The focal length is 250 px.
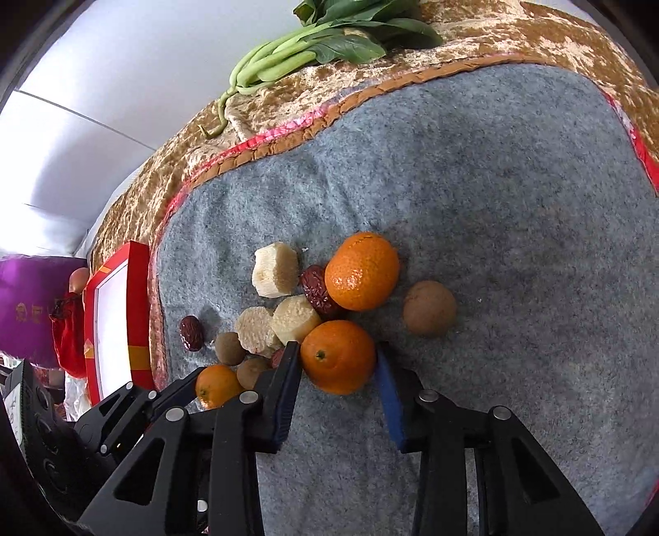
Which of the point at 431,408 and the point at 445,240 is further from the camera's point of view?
the point at 445,240

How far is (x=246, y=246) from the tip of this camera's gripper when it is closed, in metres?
0.09

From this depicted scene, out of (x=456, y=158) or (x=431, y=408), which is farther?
(x=456, y=158)

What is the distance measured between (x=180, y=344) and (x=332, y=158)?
0.19 meters

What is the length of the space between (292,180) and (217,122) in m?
0.17

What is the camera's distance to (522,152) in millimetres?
87

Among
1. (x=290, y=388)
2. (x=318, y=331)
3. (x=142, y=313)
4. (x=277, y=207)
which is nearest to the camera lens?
(x=290, y=388)

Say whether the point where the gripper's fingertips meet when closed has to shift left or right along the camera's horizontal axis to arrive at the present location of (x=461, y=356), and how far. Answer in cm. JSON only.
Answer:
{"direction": "right", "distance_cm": 5.5}

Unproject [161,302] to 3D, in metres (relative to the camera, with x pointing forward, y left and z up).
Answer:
(0.194, 0.161, -0.018)

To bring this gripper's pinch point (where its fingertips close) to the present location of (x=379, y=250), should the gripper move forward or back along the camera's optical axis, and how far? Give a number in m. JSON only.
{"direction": "back", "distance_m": 0.029}

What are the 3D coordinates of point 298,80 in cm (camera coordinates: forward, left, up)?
(16.6, 3.2, 17.5)

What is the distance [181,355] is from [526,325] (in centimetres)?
24.5

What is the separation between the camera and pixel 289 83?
0.17 meters

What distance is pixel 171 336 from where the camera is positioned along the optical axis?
19.1 centimetres

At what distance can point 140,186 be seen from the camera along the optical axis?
26.0 centimetres

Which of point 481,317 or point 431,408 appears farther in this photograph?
point 481,317

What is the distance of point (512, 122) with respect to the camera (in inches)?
3.43

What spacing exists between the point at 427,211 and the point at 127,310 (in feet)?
0.91

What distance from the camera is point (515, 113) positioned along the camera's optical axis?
85mm

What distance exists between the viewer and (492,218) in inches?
3.85

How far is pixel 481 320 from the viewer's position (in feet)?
0.33

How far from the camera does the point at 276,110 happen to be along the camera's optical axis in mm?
172

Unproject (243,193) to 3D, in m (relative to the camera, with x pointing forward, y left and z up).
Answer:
(0.157, 0.063, 0.060)

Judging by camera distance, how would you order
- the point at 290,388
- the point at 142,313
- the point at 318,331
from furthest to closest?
1. the point at 142,313
2. the point at 318,331
3. the point at 290,388

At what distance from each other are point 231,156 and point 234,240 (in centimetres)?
6.8

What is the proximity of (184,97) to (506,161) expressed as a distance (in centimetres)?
33.2

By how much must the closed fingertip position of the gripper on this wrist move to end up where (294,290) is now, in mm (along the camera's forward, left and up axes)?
(10, 24, 32)
